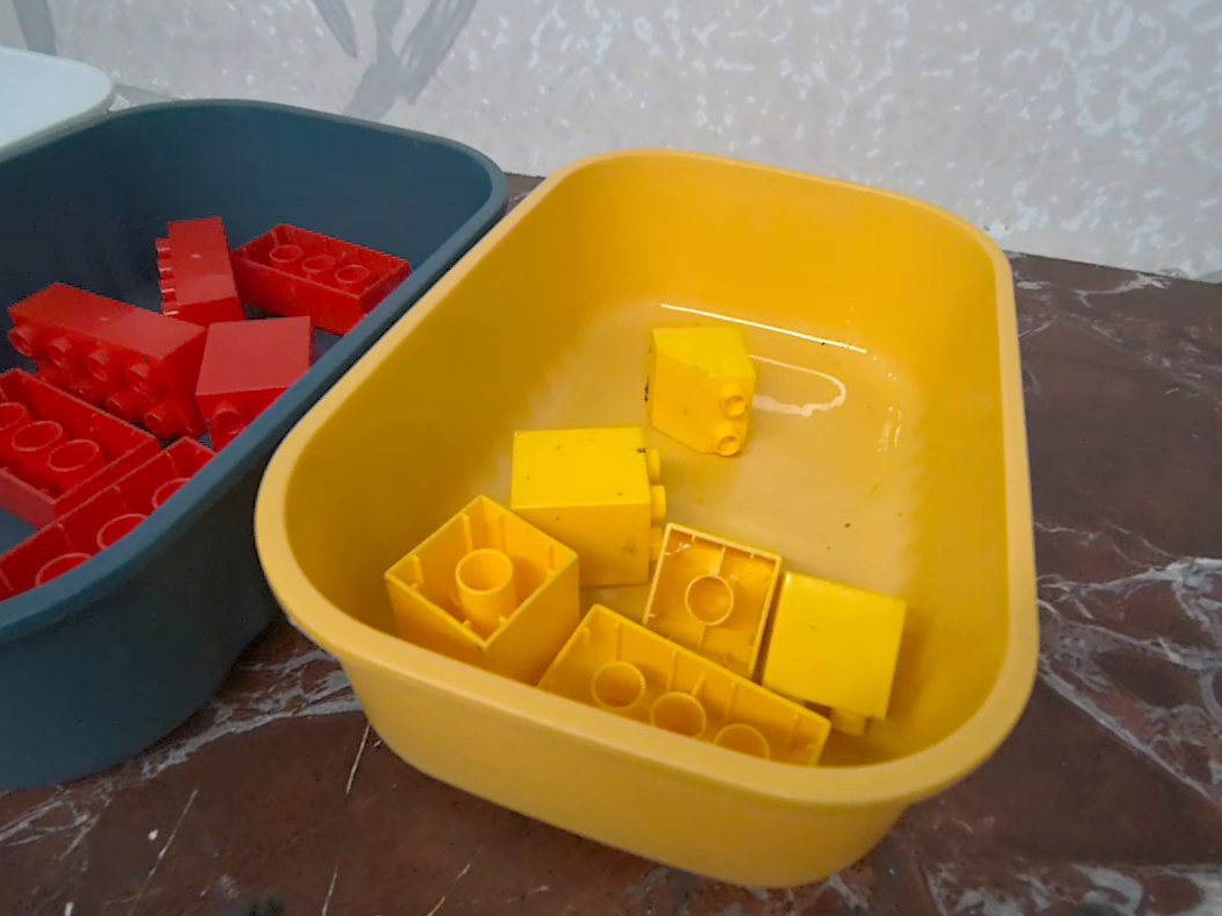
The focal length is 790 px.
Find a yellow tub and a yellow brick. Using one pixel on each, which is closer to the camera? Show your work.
Yellow tub: pixel (877, 481), depth ~ 27.9 cm
Yellow brick: pixel (481, 588), depth ~ 19.0 cm
Comparison: 19.0 < 27.9
Answer: yellow brick
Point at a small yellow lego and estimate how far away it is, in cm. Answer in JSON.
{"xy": [699, 360], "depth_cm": 26.3}
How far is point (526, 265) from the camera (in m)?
0.264
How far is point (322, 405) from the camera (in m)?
0.183
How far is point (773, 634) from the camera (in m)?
0.193
